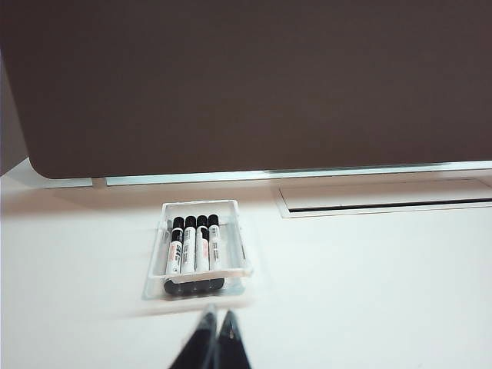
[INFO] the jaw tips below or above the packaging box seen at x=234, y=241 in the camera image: below
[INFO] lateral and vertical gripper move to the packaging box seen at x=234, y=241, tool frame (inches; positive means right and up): -1, -8
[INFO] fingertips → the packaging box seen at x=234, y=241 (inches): 13
